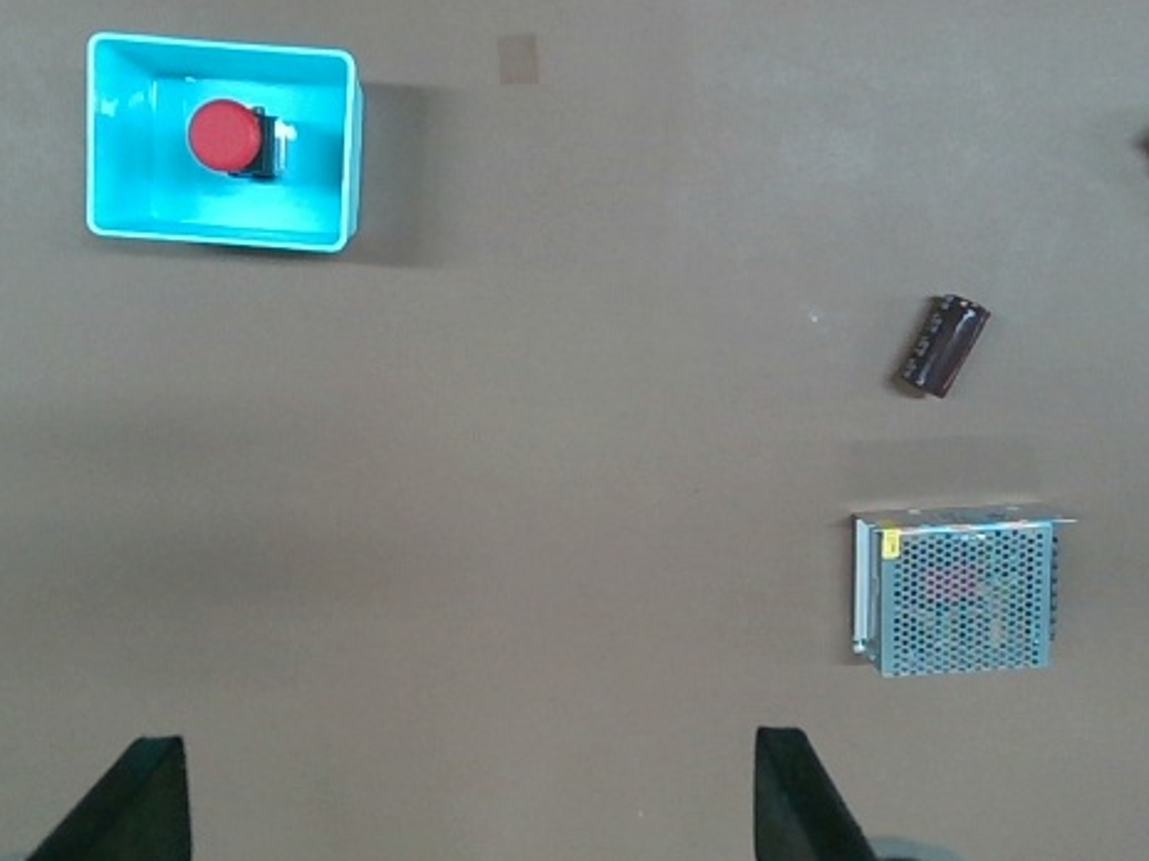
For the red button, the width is 0.039 meters.
